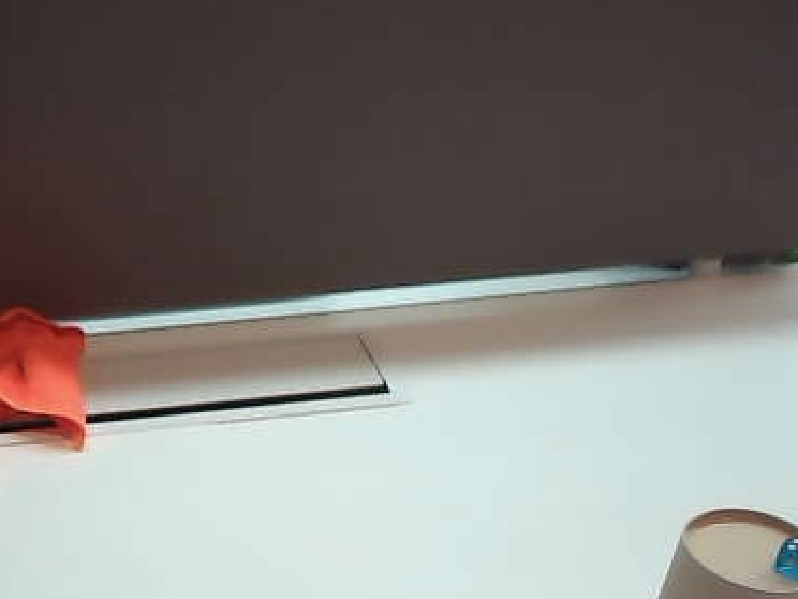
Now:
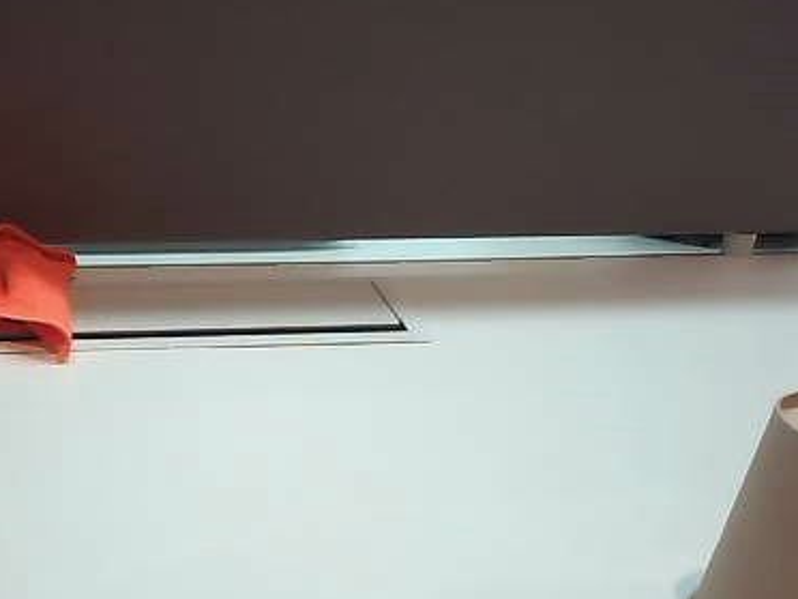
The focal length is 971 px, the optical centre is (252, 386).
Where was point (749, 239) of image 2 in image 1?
[715, 263]
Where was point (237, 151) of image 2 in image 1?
[225, 226]
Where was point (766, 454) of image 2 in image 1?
[675, 574]
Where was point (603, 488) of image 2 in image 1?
[559, 559]
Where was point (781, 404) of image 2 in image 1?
[688, 528]
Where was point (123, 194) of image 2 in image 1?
[123, 271]
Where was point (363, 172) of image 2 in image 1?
[344, 235]
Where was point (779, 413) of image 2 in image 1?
[684, 538]
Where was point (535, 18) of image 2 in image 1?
[496, 87]
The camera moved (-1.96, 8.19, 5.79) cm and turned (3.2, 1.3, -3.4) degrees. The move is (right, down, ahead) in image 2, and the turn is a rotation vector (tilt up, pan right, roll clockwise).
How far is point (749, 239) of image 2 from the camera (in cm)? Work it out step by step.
In image 1: (715, 263)
Lens distortion: small
Corrected for the turn = (715, 263) rotated by (-3.2, -1.3, 3.4) degrees = (691, 345)
Shift in y = 345 − 239 = 106 px
Pixels from centre = 345 − 386 = -41 px
Depth = (focal length × move down − pixels from centre × move ahead) ÷ shift = (971 × 8.19 − (-41) × 5.79) ÷ 106 = (7952.49 − (-237.39)) ÷ 106 = 8189.88 ÷ 106 = 77.3 cm
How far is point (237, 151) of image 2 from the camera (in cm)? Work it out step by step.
In image 1: (225, 226)
Lens distortion: small
Corrected for the turn = (225, 226) rotated by (-3.2, -1.3, 3.4) degrees = (211, 279)
Shift in y = 279 − 151 = 128 px
Pixels from centre = 279 − 386 = -107 px
Depth = (focal length × move down − pixels from centre × move ahead) ÷ shift = (971 × 8.19 − (-107) × 5.79) ÷ 128 = (7952.49 − (-619.53)) ÷ 128 = 8572.02 ÷ 128 = 67.0 cm
